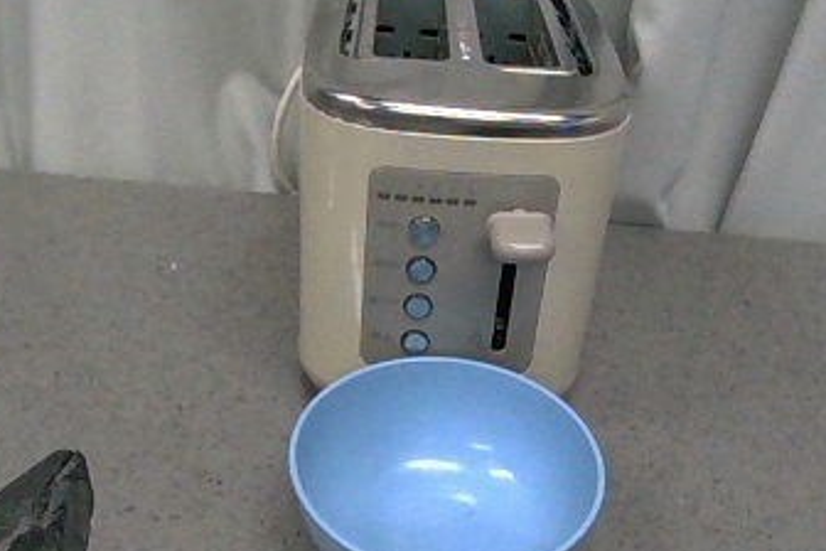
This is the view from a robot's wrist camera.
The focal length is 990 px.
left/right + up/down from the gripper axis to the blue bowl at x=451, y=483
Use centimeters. Move the gripper 1.6 cm to the right and 24.6 cm down.
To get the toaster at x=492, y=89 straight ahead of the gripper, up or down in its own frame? In the end effector's frame, pointing straight at the toaster at x=492, y=89 requires the gripper to move down.
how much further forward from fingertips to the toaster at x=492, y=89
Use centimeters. 33.8 cm along the approach axis.
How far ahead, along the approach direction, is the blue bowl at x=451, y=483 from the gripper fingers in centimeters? Looks like 29.2 cm.
